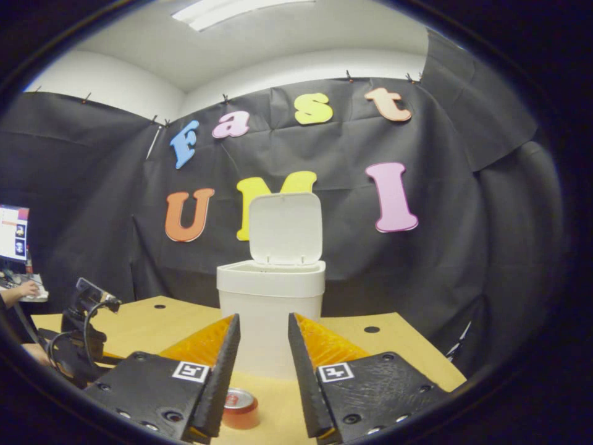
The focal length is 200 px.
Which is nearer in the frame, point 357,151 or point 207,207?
point 357,151

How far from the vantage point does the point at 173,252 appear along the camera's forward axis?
84.4cm

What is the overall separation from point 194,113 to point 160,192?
2.387 ft

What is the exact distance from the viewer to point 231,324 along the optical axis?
11.5 centimetres

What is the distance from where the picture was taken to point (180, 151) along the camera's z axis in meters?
0.999

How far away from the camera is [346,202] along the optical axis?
736mm

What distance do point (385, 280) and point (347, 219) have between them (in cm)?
30.1

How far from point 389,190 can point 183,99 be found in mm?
2243

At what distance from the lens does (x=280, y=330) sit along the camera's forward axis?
297mm

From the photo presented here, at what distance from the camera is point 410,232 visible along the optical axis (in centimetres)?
63.9

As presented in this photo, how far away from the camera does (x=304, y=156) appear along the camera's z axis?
2.712ft

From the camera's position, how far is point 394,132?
70.9 cm

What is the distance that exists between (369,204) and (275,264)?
16.90 inches

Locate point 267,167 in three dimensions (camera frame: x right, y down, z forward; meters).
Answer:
(-0.126, -0.284, 0.853)

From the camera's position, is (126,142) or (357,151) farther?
(126,142)

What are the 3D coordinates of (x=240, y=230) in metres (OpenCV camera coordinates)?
(-0.238, 0.037, 0.821)

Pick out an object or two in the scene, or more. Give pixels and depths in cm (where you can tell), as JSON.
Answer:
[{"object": "bin", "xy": [271, 290], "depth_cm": 30.4}, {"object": "monitor", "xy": [5, 232]}]

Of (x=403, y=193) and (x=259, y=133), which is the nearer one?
(x=403, y=193)
